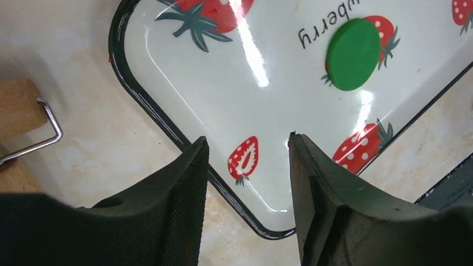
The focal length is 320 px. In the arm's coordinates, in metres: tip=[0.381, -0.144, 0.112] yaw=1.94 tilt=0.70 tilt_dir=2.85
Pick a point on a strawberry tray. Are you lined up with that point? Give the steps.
Strawberry tray: pixel (227, 22)
Going straight down, the gripper lands at: (192, 89)
Error right in the picture: about 0.027 m
Error up in the picture: about 0.045 m
Picture right, in the arm's axes = (cos(yaw), sin(yaw)) = (cos(1.94), sin(1.94)) = (-0.361, 0.933)
Picture up, in the arm's axes = (-sin(yaw), cos(yaw)) = (-0.933, -0.361)
Move = error right * picture right + error up * picture up = 0.027 * (-0.361, 0.933) + 0.045 * (-0.933, -0.361) = (-0.052, 0.009) m
Goal = tip + move = (0.381, -0.144) + (-0.052, 0.009) = (0.329, -0.135) m
Distance to move = sqrt((-0.052)^2 + 0.009^2) = 0.053 m
Lined up (within 0.02 m)? 0.053 >= 0.02, so no
